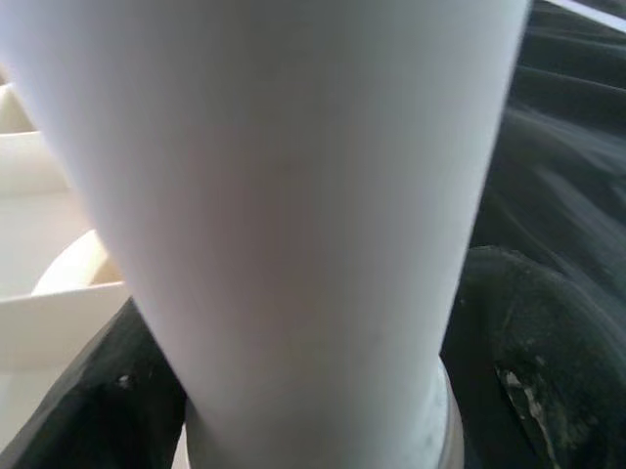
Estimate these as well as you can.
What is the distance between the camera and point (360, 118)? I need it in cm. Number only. 4.4
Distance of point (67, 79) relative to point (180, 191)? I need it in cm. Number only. 1.5
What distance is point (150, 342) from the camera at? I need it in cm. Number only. 6.2
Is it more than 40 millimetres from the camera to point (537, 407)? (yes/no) yes
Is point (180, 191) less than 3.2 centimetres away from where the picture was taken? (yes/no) no
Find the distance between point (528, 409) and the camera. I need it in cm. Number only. 6.2
